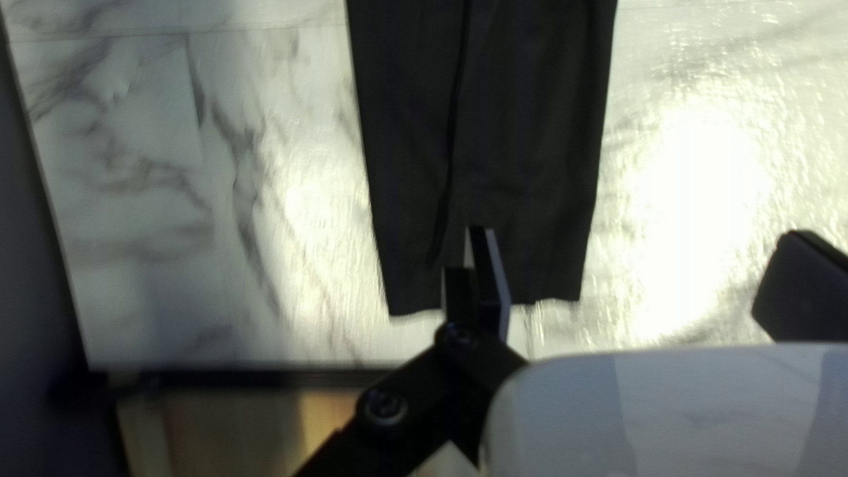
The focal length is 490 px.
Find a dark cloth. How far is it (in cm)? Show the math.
Pixel: (481, 72)
Endpoints: (365, 157), (598, 157)
Span in pixels = 598 − 365 = 233 px
Physical span ≈ 19.9 cm
Distance = focal length × physical span ÷ span in pixels = 490 × 19.9 ÷ 233 = 41.8 cm
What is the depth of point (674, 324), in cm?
45.3
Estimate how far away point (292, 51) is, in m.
0.407
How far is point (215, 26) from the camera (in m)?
0.405
